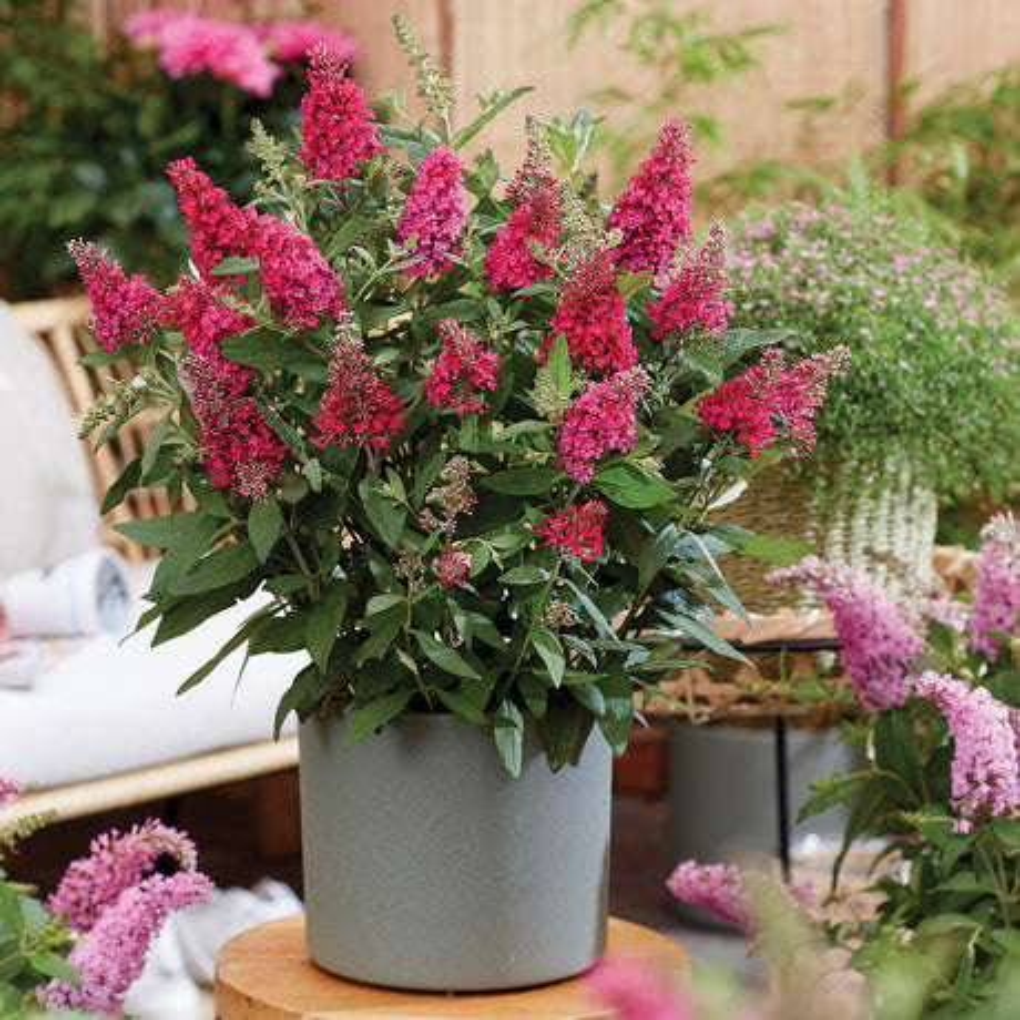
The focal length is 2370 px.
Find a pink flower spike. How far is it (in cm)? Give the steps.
Position in the image: (655, 205)
Opposite edges: (635, 271), (681, 120)
Size in the image = sqrt((681 - 635)^2 + (271 - 120)^2) = 158 px
True size ≈ 10.7 cm
Distance from the camera = focal length * true size / size in the image = 2370 * 10.7 / 158 = 160.5 cm
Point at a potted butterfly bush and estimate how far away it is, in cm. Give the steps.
Position in the image: (446, 497)
Opposite edges: (400, 25), (480, 983)
Size in the image = sqrt((480 - 400)^2 + (983 - 25)^2) = 961 px
True size ≈ 66.2 cm
Distance from the camera = focal length * true size / size in the image = 2370 * 66.2 / 961 = 163.3 cm
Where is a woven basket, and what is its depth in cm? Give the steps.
Position in the image: (837, 531)
Opposite edges: (723, 559), (936, 515)
Size in the image = sqrt((936 - 723)^2 + (559 - 515)^2) = 217 px
True size ≈ 21.5 cm
Distance from the camera = focal length * true size / size in the image = 2370 * 21.5 / 217 = 234.8 cm
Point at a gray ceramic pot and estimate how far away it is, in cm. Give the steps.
Position in the image: (451, 857)
Opposite edges: (302, 823), (606, 892)
Size in the image = sqrt((606 - 302)^2 + (892 - 823)^2) = 312 px
True size ≈ 22.0 cm
Distance from the camera = focal length * true size / size in the image = 2370 * 22.0 / 312 = 167.1 cm
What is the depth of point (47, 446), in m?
3.488
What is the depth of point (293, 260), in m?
1.552
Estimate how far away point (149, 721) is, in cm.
277.8
